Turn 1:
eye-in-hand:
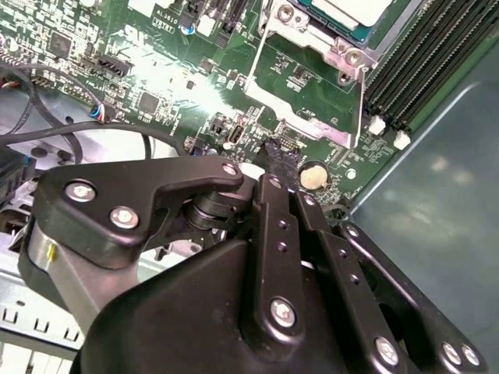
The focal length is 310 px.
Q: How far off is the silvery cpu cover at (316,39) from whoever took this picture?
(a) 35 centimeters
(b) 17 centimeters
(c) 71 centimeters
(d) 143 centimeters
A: (b) 17 centimeters
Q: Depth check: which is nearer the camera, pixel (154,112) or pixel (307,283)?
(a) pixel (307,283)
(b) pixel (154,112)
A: (a) pixel (307,283)
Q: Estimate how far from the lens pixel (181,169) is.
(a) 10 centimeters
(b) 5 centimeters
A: (a) 10 centimeters
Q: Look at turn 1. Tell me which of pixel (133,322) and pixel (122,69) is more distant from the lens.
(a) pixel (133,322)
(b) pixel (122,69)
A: (b) pixel (122,69)
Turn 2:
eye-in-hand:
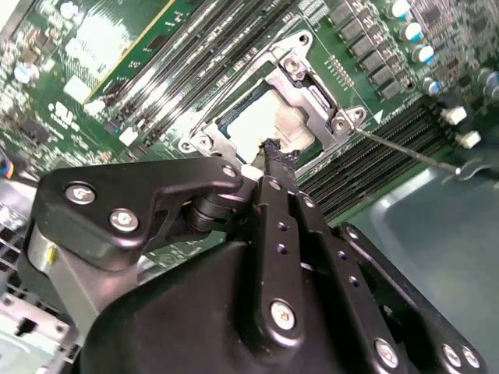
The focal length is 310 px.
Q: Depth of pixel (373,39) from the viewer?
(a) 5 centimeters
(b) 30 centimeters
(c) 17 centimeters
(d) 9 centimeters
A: (c) 17 centimeters
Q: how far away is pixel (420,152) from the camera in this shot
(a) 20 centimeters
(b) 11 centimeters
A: (a) 20 centimeters
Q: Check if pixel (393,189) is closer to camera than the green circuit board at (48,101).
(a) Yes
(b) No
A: (b) No
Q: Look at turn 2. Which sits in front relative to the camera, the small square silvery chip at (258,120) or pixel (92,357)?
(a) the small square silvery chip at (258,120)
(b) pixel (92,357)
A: (b) pixel (92,357)
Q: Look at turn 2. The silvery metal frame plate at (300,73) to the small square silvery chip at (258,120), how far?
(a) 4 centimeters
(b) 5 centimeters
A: (a) 4 centimeters
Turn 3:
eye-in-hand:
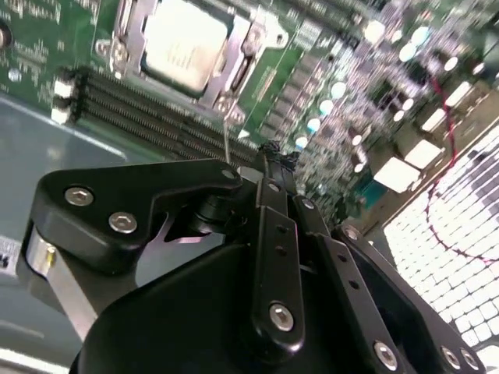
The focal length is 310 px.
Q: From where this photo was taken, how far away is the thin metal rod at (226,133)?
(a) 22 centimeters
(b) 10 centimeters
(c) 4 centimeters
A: (a) 22 centimeters
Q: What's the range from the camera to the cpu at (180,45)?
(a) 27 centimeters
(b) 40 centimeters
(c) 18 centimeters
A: (c) 18 centimeters
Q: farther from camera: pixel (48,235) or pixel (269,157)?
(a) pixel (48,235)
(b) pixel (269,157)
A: (b) pixel (269,157)
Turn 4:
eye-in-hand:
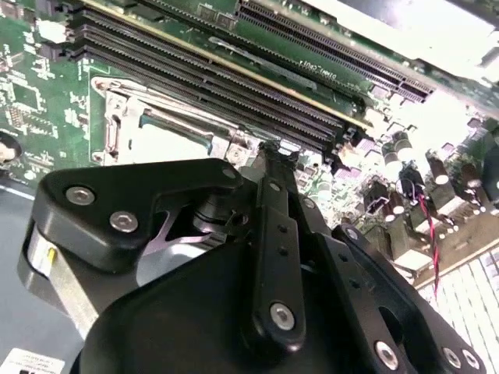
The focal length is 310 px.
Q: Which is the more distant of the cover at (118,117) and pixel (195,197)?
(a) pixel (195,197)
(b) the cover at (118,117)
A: (b) the cover at (118,117)
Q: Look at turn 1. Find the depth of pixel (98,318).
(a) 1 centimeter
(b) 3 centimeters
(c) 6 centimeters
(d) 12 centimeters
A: (c) 6 centimeters
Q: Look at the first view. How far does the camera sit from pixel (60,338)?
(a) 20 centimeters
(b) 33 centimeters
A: (a) 20 centimeters
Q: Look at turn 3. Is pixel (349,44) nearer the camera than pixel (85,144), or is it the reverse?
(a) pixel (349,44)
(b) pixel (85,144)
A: (a) pixel (349,44)
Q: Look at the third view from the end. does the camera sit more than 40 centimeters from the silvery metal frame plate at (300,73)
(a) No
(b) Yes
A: (a) No
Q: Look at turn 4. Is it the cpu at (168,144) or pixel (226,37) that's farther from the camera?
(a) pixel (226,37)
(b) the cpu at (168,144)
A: (b) the cpu at (168,144)
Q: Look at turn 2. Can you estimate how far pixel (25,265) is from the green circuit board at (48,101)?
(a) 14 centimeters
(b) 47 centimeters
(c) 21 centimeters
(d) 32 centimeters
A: (a) 14 centimeters
